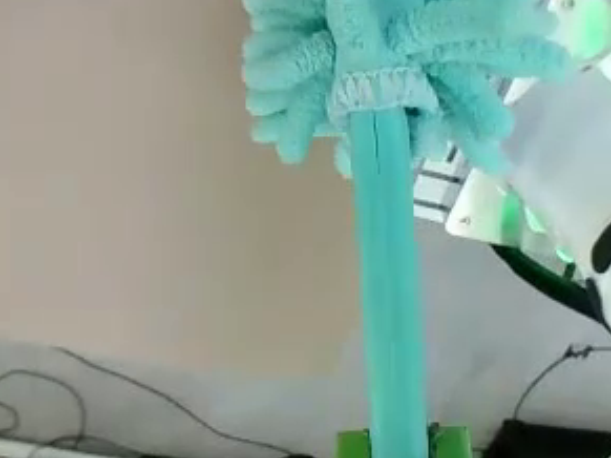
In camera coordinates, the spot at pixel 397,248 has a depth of 124 mm.
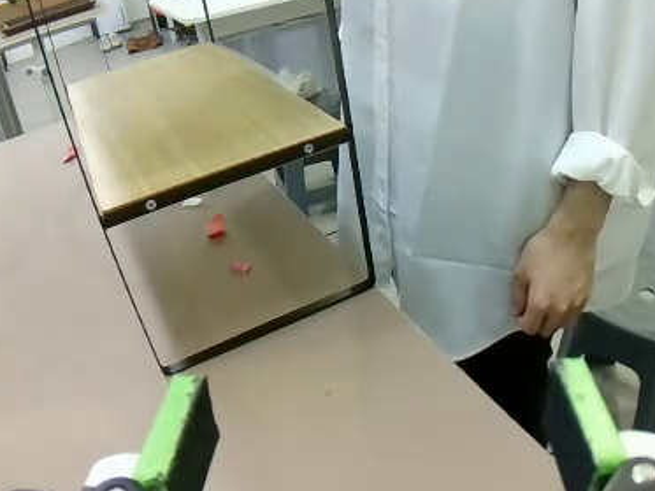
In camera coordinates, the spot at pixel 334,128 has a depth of 500 mm.
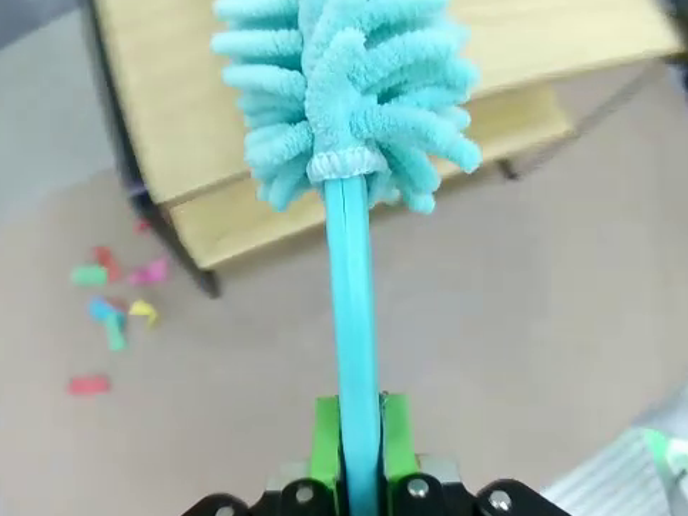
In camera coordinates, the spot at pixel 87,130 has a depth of 1499 mm.
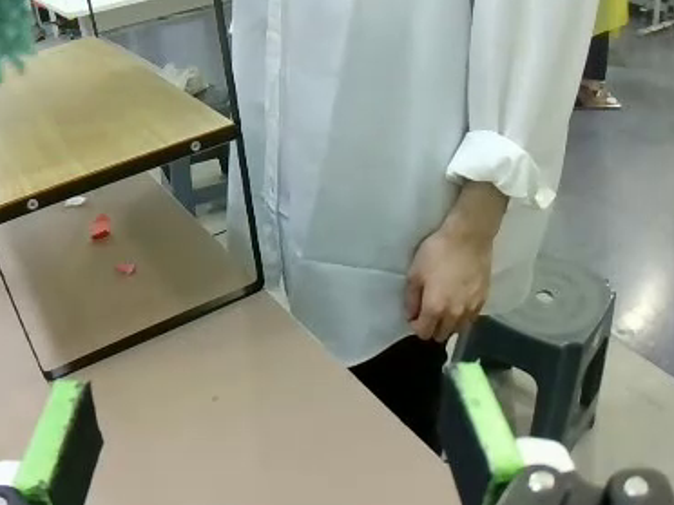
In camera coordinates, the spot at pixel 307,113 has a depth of 595 mm.
